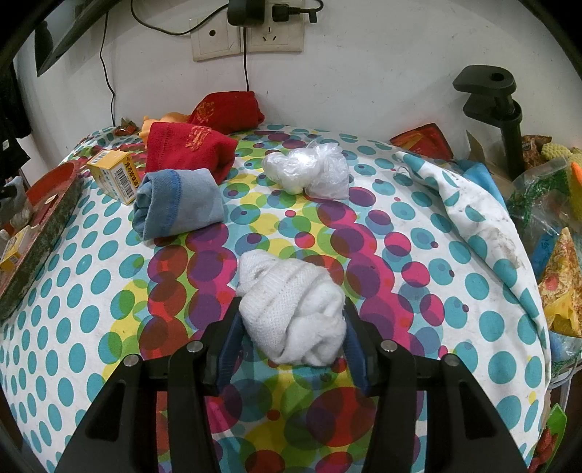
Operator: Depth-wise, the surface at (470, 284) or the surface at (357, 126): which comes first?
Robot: Looking at the surface at (470, 284) and the surface at (357, 126), what sits nearer the lens is the surface at (470, 284).
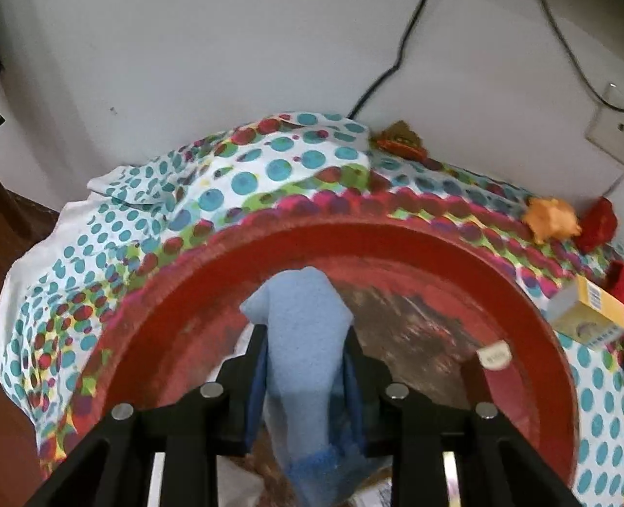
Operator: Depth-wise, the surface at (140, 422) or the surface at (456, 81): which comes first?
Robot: Looking at the surface at (140, 422) and the surface at (456, 81), what sits nearer the lens is the surface at (140, 422).
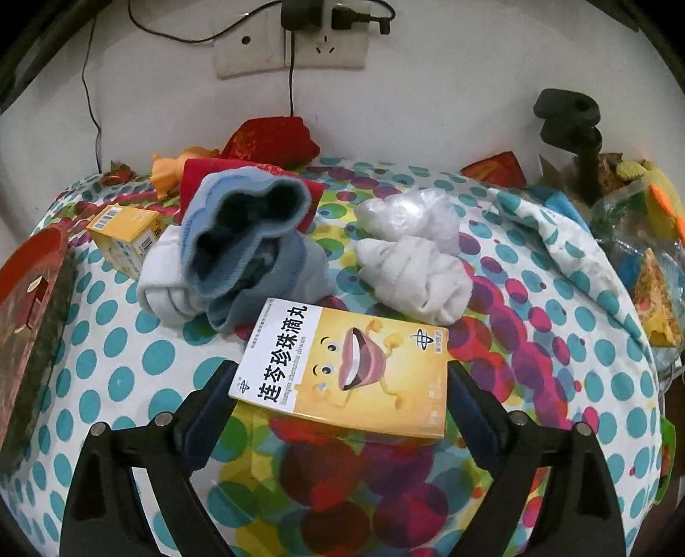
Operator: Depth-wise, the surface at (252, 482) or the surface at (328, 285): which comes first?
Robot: Looking at the surface at (252, 482) and the surface at (328, 285), what sits nearer the lens is the surface at (252, 482).
